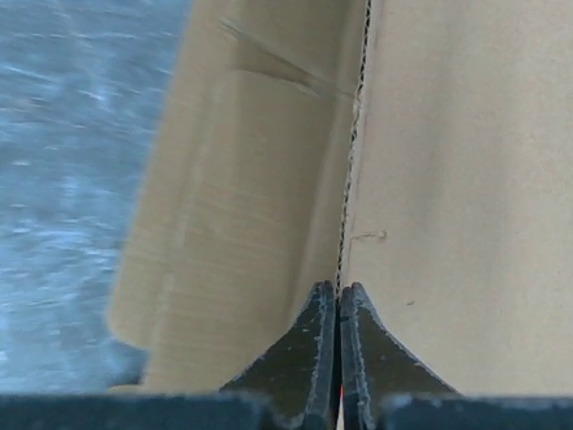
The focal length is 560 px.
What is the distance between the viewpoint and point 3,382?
8.67 inches

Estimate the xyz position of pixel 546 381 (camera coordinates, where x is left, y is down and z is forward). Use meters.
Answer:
(-0.122, 0.078, 0.251)

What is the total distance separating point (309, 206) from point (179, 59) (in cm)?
8.2

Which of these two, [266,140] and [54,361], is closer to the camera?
[54,361]

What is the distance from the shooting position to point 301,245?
24.5 centimetres

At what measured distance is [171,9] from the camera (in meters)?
0.24

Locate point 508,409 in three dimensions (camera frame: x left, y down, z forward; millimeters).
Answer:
(-13, 12, 32)

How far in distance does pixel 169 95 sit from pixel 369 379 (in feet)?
0.60

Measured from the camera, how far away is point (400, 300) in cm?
23.5

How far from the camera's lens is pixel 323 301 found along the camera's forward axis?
0.412 ft

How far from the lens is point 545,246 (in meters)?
0.25

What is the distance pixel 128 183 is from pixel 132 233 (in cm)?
2.1

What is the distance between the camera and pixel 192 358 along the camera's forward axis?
229mm

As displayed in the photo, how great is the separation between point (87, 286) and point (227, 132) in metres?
0.08

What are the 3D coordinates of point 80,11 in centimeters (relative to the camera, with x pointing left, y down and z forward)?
(8.2, -8.2, 23.8)

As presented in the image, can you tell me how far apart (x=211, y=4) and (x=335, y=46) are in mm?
57

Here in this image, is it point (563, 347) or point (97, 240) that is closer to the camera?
point (97, 240)

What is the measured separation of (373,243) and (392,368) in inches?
5.83

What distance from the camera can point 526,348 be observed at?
0.25 metres

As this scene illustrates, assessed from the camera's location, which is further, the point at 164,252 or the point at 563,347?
the point at 563,347

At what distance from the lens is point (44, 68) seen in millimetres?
233
